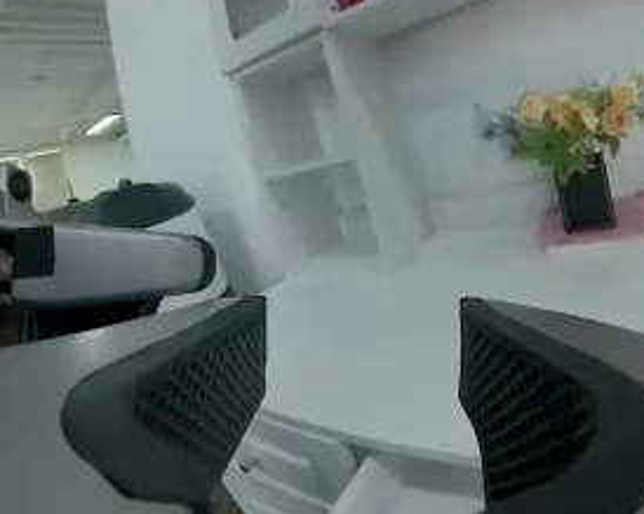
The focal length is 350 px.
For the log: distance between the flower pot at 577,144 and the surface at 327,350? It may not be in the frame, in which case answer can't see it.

484 mm

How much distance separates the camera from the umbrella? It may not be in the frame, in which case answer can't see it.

can't see it

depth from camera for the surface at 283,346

616 mm

